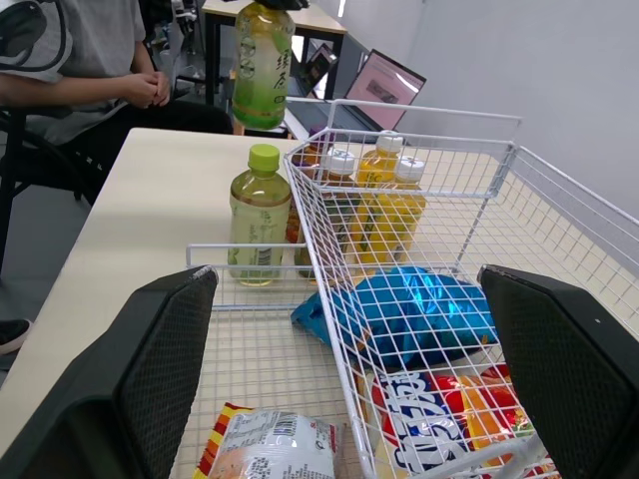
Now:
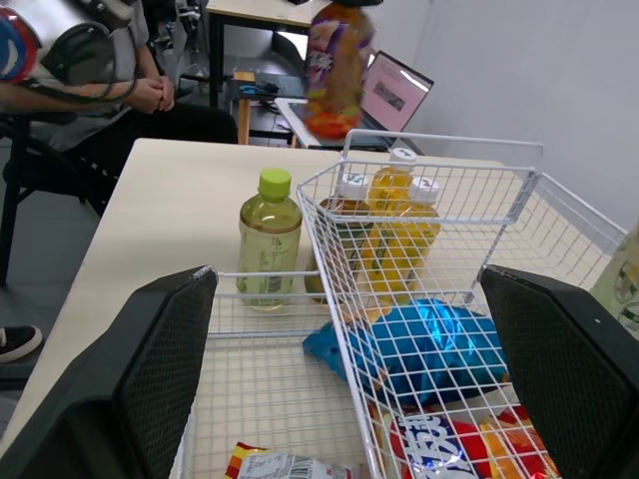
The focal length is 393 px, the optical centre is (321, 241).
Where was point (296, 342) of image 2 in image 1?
[284, 315]
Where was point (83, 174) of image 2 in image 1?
[78, 168]
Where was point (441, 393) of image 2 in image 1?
[425, 353]
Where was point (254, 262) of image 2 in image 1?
[243, 236]
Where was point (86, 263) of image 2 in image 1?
[79, 241]
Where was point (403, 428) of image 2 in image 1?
[385, 383]
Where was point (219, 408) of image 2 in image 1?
[208, 374]
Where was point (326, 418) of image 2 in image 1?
[313, 384]
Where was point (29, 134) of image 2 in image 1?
[25, 127]
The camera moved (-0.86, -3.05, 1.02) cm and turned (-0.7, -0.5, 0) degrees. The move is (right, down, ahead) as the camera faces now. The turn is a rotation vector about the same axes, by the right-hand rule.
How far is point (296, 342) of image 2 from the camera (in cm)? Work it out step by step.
In image 1: (284, 315)
Lens distortion: small
Corrected for the turn = (284, 315) rotated by (0.7, 0.5, 0) degrees = (288, 310)
Shift in y = 310 - 342 = -32 px
Pixels from centre = 310 - 241 = 69 px
Depth = (focal length * move down - pixels from centre * move ahead) / shift = (393 * (-3.05) - 69 * 1.02) / (-32) = (-1198.65 - 70.38) / (-32) = -1269.03 / (-32) = 39.7 cm
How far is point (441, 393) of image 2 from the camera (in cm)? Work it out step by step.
In image 1: (425, 353)
Lens distortion: small
Corrected for the turn = (425, 353) rotated by (0.7, 0.5, 0) degrees = (428, 348)
Shift in y = 348 - 393 = -45 px
Pixels from centre = 348 - 241 = 107 px
Depth = (focal length * move down - pixels from centre * move ahead) / shift = (393 * (-3.05) - 107 * 1.02) / (-45) = (-1198.65 - 109.14) / (-45) = -1307.79 / (-45) = 29.1 cm
